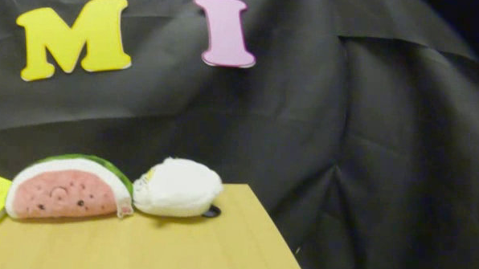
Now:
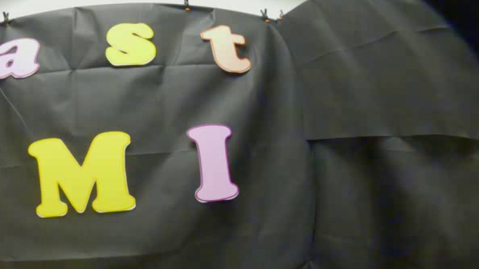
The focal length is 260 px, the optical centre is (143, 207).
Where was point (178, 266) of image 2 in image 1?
[179, 135]
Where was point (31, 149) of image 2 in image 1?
[20, 20]
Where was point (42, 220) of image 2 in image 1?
[27, 84]
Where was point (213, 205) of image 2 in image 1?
[224, 74]
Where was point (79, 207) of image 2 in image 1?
[67, 67]
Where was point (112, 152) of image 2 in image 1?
[107, 13]
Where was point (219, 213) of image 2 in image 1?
[232, 86]
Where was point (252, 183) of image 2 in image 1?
[273, 61]
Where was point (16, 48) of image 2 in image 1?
out of view
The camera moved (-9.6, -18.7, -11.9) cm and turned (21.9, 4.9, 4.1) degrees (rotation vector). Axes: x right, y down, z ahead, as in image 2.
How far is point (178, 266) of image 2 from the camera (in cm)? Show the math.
In image 1: (179, 135)
Lens distortion: too large to triangulate
Depth by eye: about 92.5 cm
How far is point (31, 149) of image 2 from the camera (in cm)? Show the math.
In image 1: (20, 20)
Lens distortion: too large to triangulate
Depth by eye: about 84.1 cm
